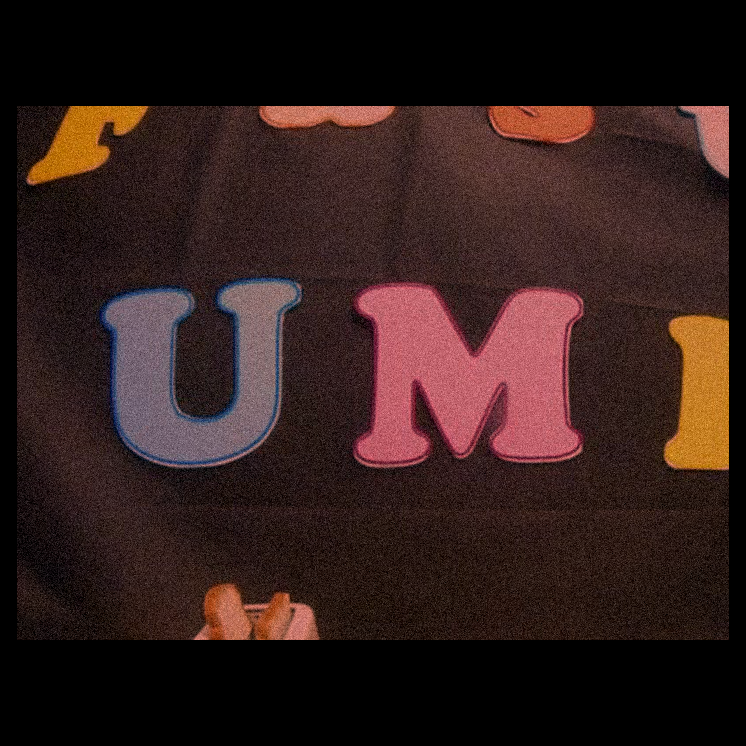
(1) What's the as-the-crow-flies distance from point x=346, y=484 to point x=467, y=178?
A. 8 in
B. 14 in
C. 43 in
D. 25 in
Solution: D
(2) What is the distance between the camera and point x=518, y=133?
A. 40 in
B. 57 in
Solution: A
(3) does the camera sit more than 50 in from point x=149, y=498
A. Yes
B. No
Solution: B
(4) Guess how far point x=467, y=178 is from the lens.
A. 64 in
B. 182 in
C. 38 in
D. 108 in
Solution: C
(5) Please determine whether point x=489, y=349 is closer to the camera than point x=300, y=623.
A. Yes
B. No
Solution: B
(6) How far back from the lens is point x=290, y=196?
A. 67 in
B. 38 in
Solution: B
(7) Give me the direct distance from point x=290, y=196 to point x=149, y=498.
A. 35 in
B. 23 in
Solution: B
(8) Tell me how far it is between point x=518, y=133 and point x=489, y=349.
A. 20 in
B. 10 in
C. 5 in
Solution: A
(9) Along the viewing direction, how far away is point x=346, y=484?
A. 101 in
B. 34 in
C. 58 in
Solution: B
